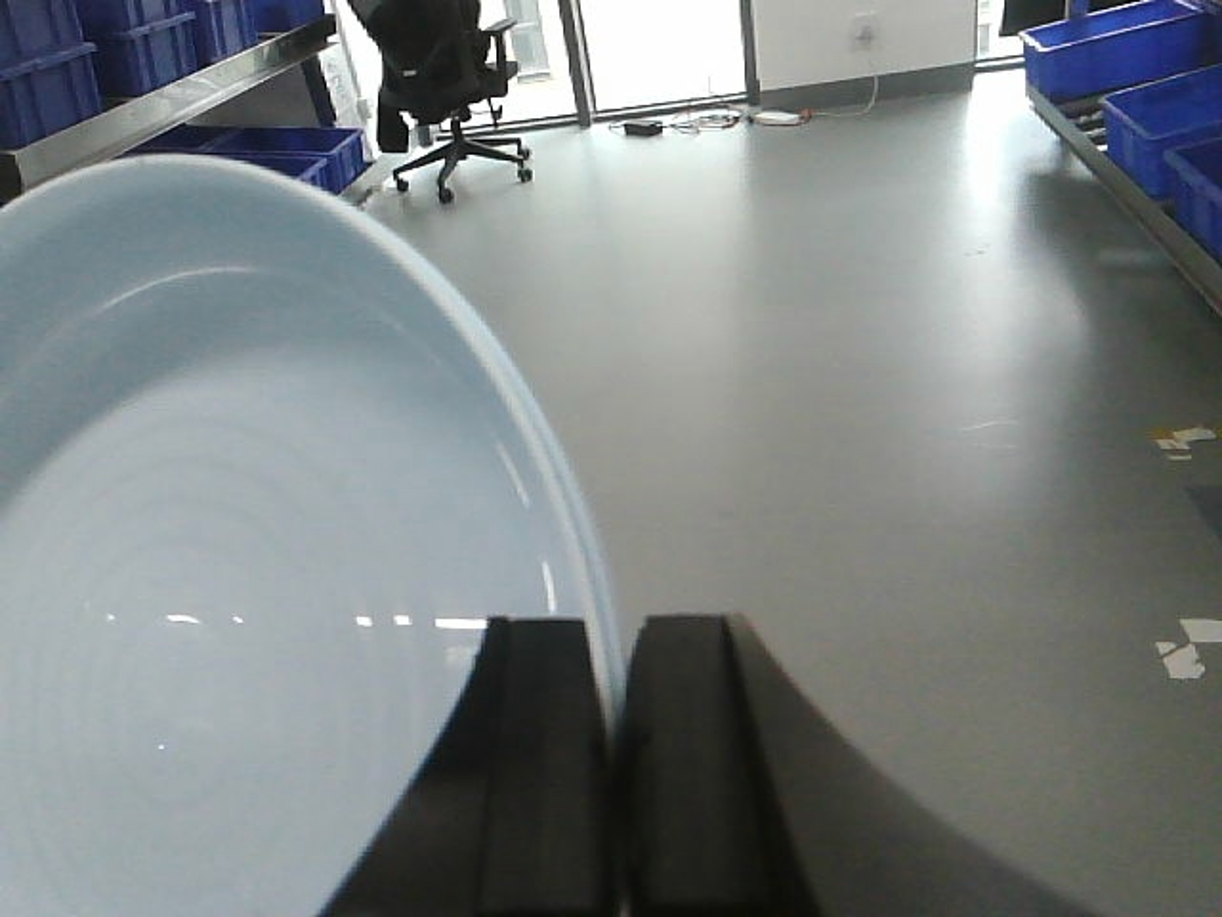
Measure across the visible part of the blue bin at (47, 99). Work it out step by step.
True size ≈ 15.7 cm
Opposite edges: (35, 57), (57, 130)
Size in the image = √((57 − 35)² + (130 − 57)²) = 76 px
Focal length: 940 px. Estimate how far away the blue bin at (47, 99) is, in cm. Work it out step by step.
Depth = focal length × true size / size in the image = 940 × 15.7 / 76 = 194.2 cm
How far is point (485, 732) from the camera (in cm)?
9.3
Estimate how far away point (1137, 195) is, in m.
2.296
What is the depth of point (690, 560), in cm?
169.1
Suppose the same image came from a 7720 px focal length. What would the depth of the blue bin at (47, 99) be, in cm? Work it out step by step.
Depth = focal length × true size / size in the image = 7720 × 15.7 / 76 = 1594.8 cm
